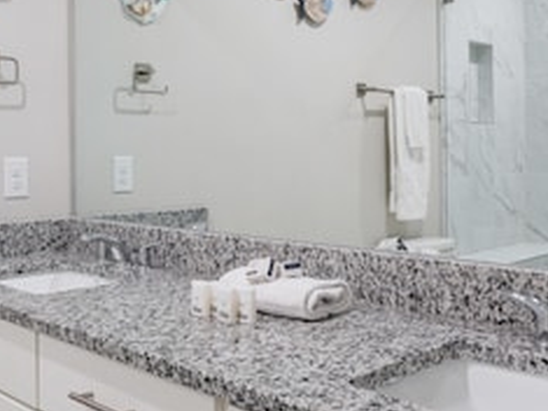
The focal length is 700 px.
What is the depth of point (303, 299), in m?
1.29
